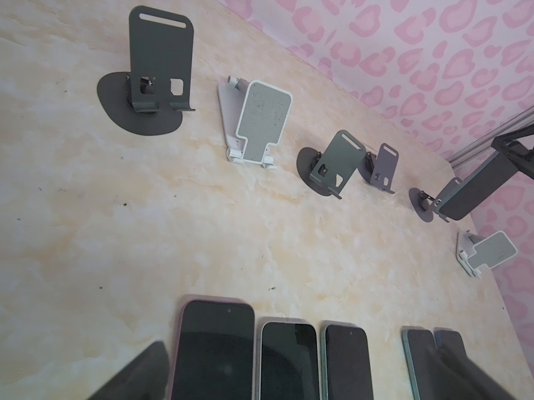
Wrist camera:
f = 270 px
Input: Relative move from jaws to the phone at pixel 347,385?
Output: 0.058m to the right, 0.225m down, 0.127m forward
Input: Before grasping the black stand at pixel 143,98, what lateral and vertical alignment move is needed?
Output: 0.147m to the left, 0.055m up
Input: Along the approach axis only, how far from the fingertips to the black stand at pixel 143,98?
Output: 0.220m
